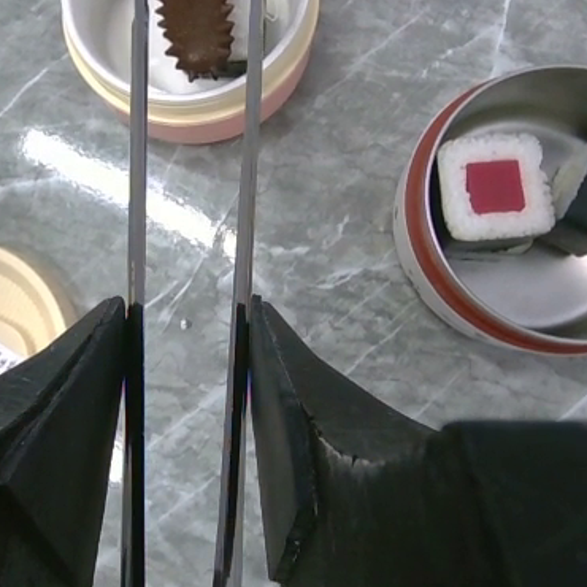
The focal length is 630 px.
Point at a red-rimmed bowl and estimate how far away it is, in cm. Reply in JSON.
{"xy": [541, 300], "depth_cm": 27.8}
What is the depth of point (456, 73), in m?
0.305
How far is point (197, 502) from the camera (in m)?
0.286
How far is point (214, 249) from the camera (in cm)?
30.4
